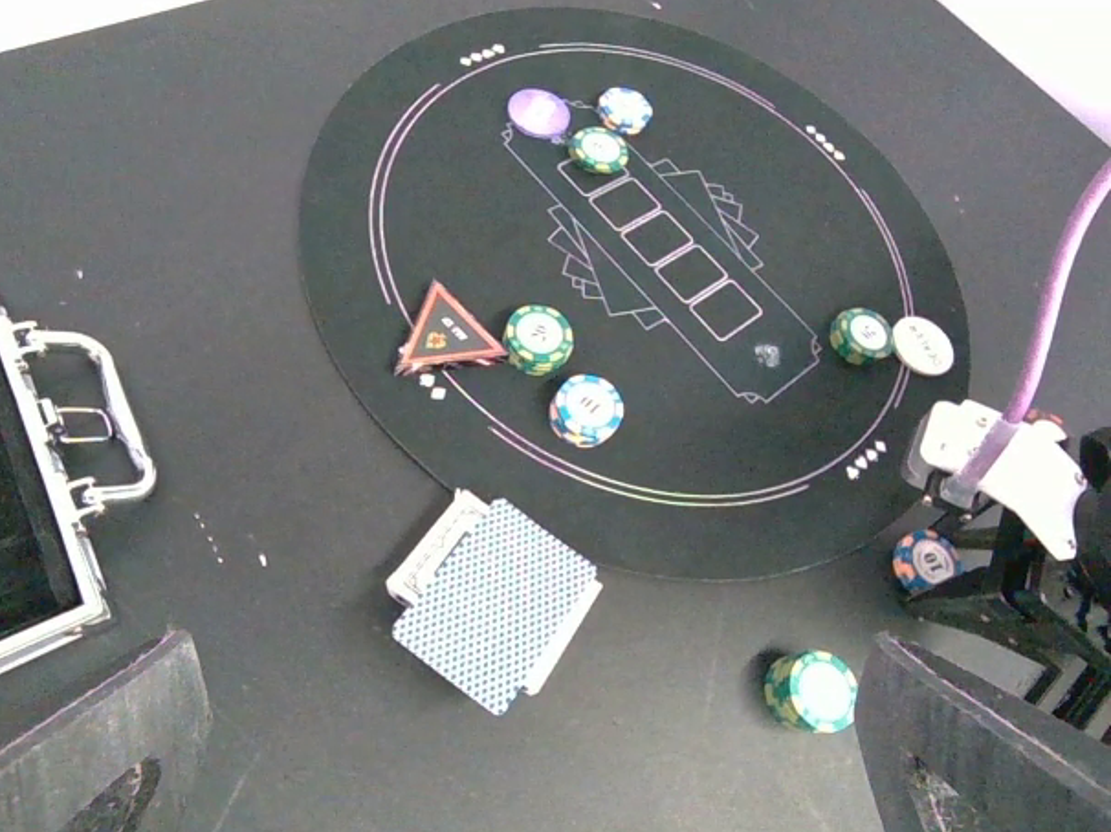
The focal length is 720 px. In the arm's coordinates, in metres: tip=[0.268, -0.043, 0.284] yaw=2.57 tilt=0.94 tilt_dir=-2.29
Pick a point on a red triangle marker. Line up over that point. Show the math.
Red triangle marker: at (448, 338)
Going straight down, the gripper lands at: (422, 772)
Gap right in the picture ≈ -0.003 m
Gap up in the picture ≈ 0.234 m
Picture right, in the arm's axes = (cos(yaw), sin(yaw)) = (cos(2.57), sin(2.57)) = (-0.841, 0.541)
Picture up, in the arm's axes = (-sin(yaw), cos(yaw)) = (-0.541, -0.841)
Move = gap right × picture right + gap up × picture up = -0.003 × (-0.841, 0.541) + 0.234 × (-0.541, -0.841) = (-0.124, -0.198) m
Target = tip + move = (0.268, -0.043) + (-0.124, -0.198) = (0.144, -0.241) m
Distance to move = √((-0.124)² + (-0.198)²) = 0.234 m
Lined up before the move (within 0.02 m)? 0.234 ≥ 0.02, so no
